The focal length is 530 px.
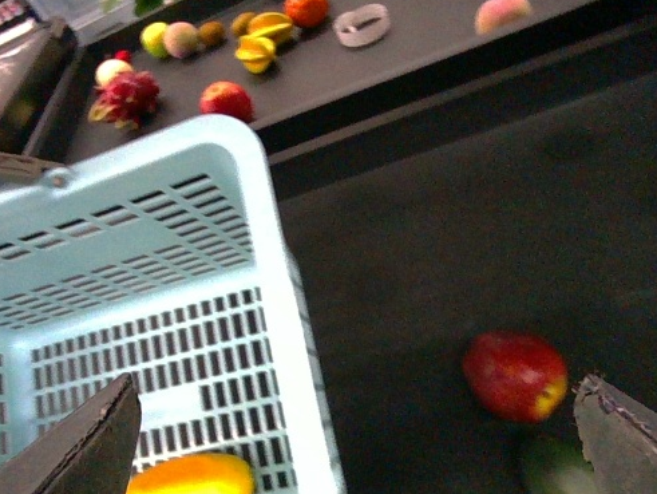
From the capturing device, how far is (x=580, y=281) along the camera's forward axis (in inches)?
22.28

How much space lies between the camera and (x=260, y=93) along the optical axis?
1035 millimetres

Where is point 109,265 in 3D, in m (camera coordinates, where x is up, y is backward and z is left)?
(-0.015, -0.430, 0.181)

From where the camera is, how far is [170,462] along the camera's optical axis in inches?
16.86

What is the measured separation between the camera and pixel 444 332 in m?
0.576

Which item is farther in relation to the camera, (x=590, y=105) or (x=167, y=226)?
(x=590, y=105)

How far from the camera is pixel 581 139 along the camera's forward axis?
0.693 m

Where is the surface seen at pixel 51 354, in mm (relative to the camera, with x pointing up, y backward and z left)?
(-111, -530, 286)

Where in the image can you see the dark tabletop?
(513, 233)

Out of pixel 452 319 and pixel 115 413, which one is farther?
pixel 452 319

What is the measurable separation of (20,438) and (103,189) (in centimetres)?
32.6

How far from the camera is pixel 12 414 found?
50.0cm

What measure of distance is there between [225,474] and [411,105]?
1.763 feet

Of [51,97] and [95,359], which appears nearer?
[95,359]

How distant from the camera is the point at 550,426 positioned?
0.474 m

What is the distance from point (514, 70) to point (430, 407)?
0.457 m

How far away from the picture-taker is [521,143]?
0.722 meters

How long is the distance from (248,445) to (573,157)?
0.519m
